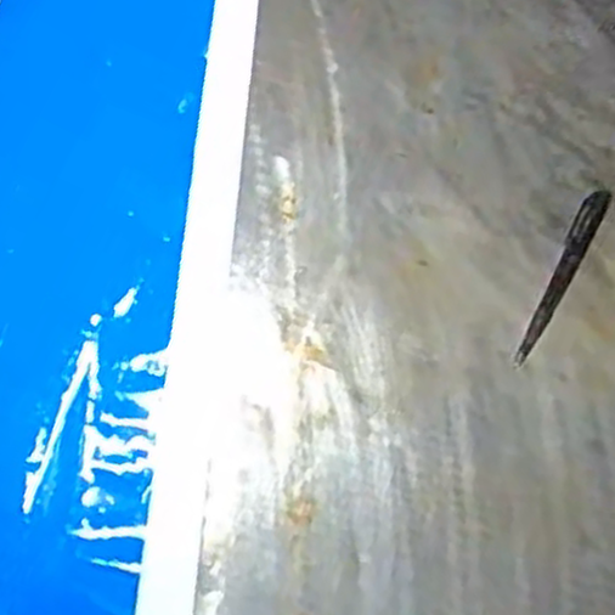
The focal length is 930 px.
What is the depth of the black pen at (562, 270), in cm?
56.8
